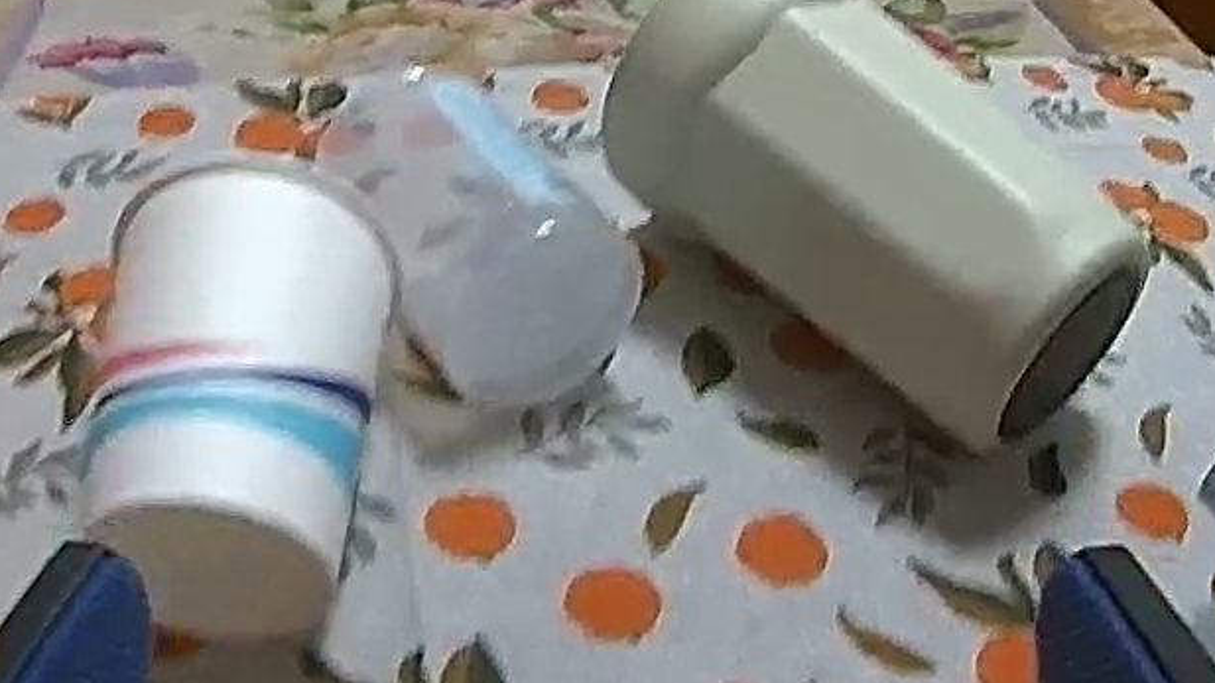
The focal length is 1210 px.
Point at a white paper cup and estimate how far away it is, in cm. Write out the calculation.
Position in the image: (253, 282)
Edge pixels: (98, 378), (367, 422)
Apparent span = sqrt((367 - 98)^2 + (422 - 378)^2) = 273 px
Actual span ≈ 5.4 cm
Distance from the camera = focal length * actual span / apparent span = 1210 * 5.4 / 273 = 23.9 cm
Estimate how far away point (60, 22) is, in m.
1.011
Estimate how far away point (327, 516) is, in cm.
21.9
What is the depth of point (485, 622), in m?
0.243
